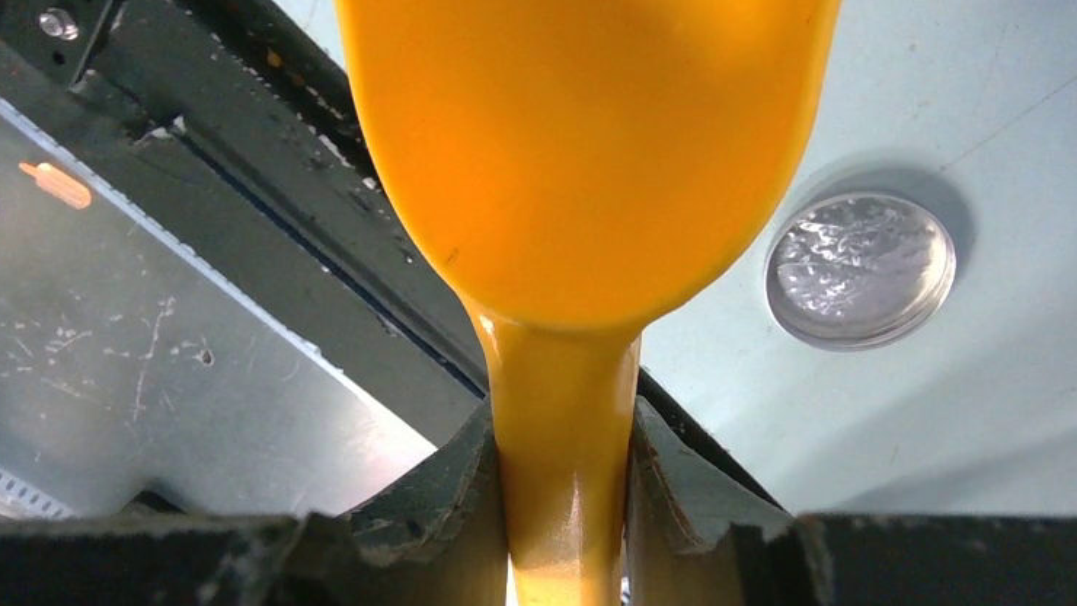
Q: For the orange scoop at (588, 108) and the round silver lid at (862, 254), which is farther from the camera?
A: the round silver lid
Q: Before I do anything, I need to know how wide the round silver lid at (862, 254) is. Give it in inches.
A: 3.4in
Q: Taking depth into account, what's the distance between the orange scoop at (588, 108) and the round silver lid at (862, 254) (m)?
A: 0.269m
